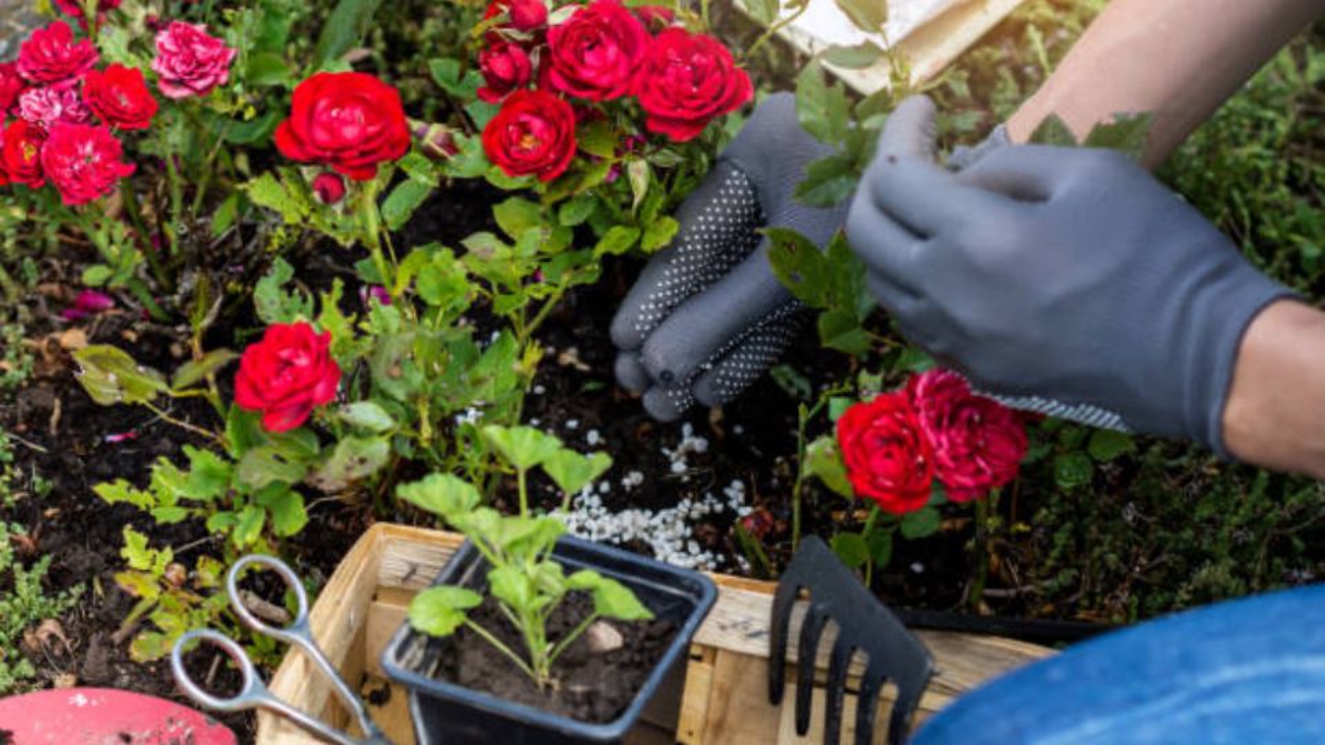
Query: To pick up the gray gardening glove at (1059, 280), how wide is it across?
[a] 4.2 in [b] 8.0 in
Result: [a]
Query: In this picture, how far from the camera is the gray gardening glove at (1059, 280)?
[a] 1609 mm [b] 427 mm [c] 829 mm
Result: [c]
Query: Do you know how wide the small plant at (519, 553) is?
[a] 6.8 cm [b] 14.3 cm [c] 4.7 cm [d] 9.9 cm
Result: [d]
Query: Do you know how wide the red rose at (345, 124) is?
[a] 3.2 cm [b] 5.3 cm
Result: [b]
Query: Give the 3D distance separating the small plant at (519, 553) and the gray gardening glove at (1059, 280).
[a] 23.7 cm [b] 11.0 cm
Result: [a]
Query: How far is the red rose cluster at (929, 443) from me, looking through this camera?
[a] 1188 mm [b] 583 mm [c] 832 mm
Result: [c]
